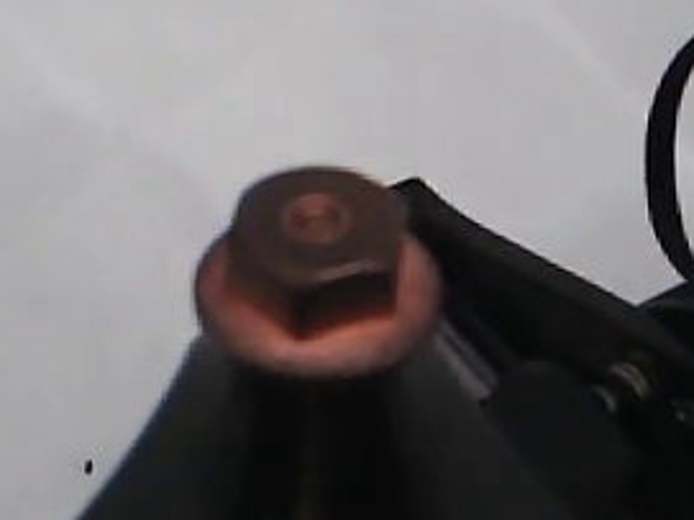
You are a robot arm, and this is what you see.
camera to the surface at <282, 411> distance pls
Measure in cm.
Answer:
I'd estimate 9.9 cm.
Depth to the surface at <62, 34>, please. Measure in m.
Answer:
0.487 m, roughly.
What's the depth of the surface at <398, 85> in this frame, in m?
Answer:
0.621 m.
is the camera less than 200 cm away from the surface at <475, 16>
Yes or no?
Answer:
yes
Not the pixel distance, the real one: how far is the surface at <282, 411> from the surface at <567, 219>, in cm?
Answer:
56.7 cm
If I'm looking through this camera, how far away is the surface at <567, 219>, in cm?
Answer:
That's 65.3 cm.
